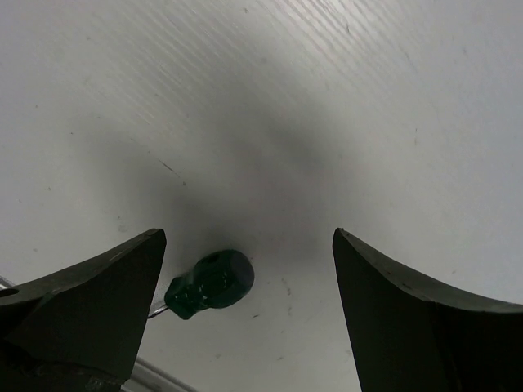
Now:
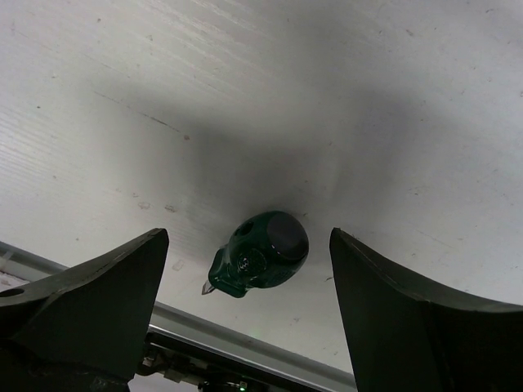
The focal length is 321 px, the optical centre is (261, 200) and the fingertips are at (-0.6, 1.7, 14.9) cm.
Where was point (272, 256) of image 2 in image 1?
[232, 279]
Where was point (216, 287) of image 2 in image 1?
[169, 307]
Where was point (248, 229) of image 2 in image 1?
[214, 259]
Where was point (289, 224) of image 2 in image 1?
[244, 260]
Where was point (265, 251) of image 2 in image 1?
[226, 276]
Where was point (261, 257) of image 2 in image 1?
[223, 280]
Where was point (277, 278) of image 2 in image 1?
[229, 300]
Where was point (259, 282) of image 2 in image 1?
[213, 302]
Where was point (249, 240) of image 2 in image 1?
[214, 267]
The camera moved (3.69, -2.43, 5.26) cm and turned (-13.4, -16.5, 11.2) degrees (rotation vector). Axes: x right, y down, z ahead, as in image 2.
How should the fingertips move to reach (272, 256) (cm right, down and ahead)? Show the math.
Same point in image 1: (232, 279)
Lens distortion: small
With the camera's turn undone = (232, 279) rotated by (13.4, 16.5, -11.2) degrees = (333, 198)
Disparity in x = 333 − 272 = 61 px
Pixels from centre = 333 − 261 = 72 px
Depth = (focal length × move right − pixels from centre × move ahead) ÷ disparity = (321 × 3.69 − 72 × 5.26) ÷ 61 = (1184.49 − 378.72) ÷ 61 = 805.77 ÷ 61 = 13.2 cm
Right of the camera = (x − centre x) × depth ÷ focal length = (272 − 261) × 13.2 ÷ 321 = 0.5 cm
Down from the camera = (y − centre y) × depth ÷ focal length = (256 − 200) × 13.2 ÷ 321 = 2.3 cm
From the fingertips = (right, down, depth) − fingertips = (0.5, 2.3, 13.2) − (-0.6, 1.7, 14.9) = (1.1, 0.6, -1.7) cm
Would closing now pinch that exact spot? maybe
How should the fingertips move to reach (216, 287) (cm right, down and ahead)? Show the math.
Same point in image 1: (169, 307)
Lens distortion: small
With the camera's turn undone = (169, 307) rotated by (13.4, 16.5, -11.2) degrees = (279, 232)
Disparity in x = 279 − 216 = 63 px
Pixels from centre = 279 − 261 = 18 px
Depth = (focal length × move right − pixels from centre × move ahead) ÷ disparity = (321 × 3.69 − 18 × 5.26) ÷ 63 = (1184.49 − 94.68) ÷ 63 = 1089.81 ÷ 63 = 17.3 cm
Right of the camera = (x − centre x) × depth ÷ focal length = (216 − 261) × 17.3 ÷ 321 = -2.4 cm
Down from the camera = (y − centre y) × depth ÷ focal length = (287 − 200) × 17.3 ÷ 321 = 4.7 cm
From the fingertips = (right, down, depth) − fingertips = (-2.4, 4.7, 17.3) − (-0.6, 1.7, 14.9) = (-1.8, 3.0, 2.4) cm
Would closing now pinch that exact spot? no
